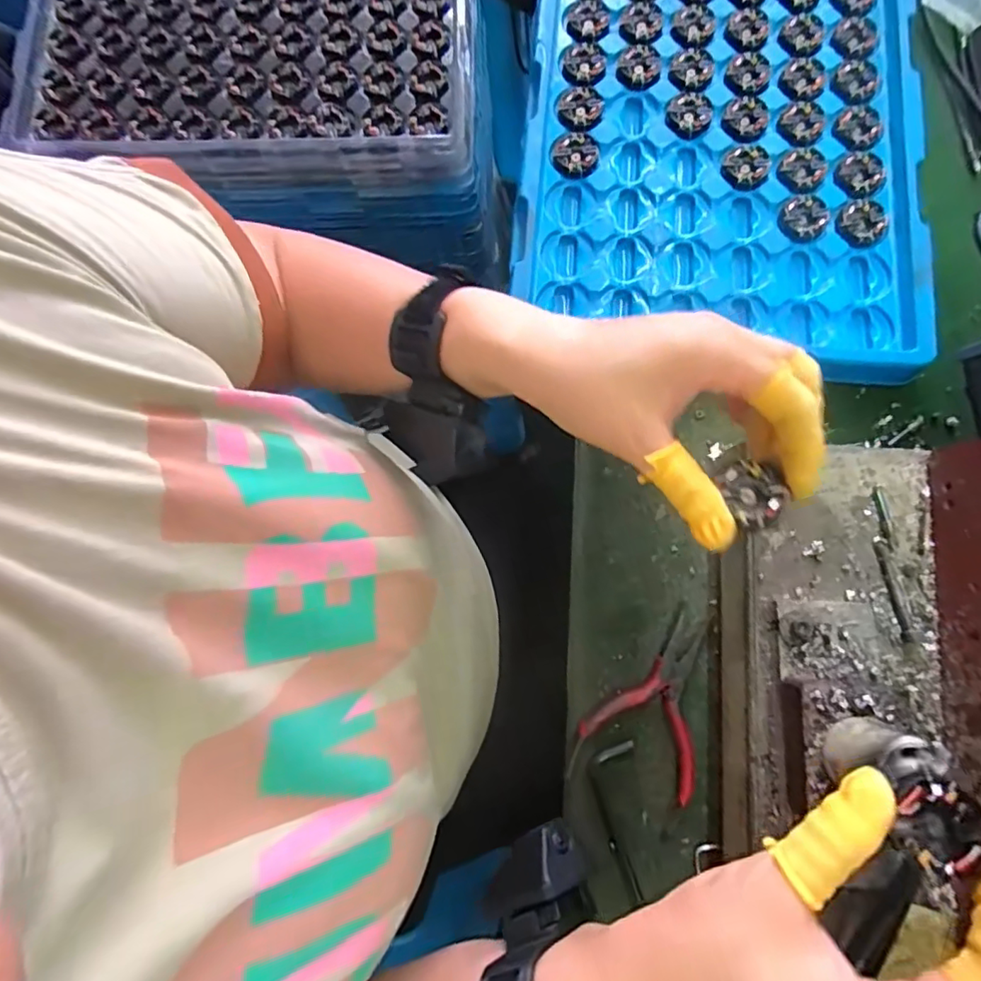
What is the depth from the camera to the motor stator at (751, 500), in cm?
23.5
